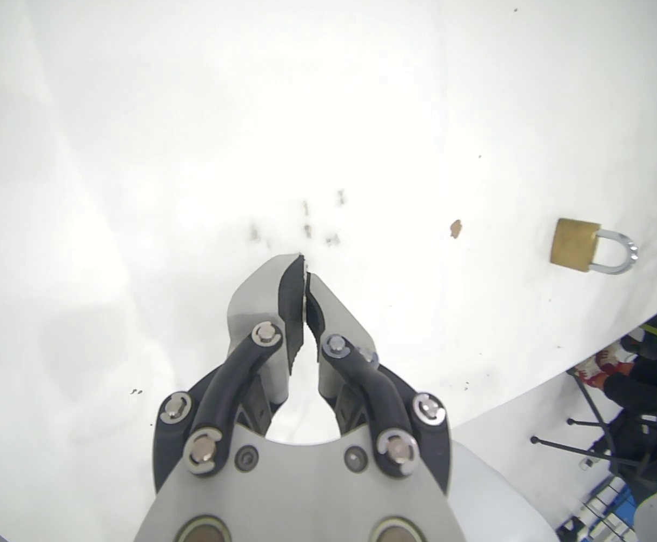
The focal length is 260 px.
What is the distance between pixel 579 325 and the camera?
0.332 metres

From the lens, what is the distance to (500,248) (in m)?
0.230

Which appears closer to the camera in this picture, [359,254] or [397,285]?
[359,254]

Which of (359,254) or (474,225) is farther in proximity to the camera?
(474,225)

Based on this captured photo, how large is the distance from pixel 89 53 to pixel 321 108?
0.352 feet

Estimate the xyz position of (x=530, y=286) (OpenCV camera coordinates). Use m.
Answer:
(0.201, 0.016, 0.264)

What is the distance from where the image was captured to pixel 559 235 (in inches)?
9.79

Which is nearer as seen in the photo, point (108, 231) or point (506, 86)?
point (108, 231)

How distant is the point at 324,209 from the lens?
0.155 m

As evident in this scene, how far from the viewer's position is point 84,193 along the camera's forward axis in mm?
108

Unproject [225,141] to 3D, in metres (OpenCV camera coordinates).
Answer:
(-0.051, -0.064, 0.125)

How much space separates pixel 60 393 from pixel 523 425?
2.456 m

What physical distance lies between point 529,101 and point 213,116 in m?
0.222

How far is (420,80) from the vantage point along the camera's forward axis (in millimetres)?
155

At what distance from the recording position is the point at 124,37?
0.097 metres

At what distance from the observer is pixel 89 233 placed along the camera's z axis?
11.3 centimetres

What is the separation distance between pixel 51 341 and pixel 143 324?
4.9 centimetres
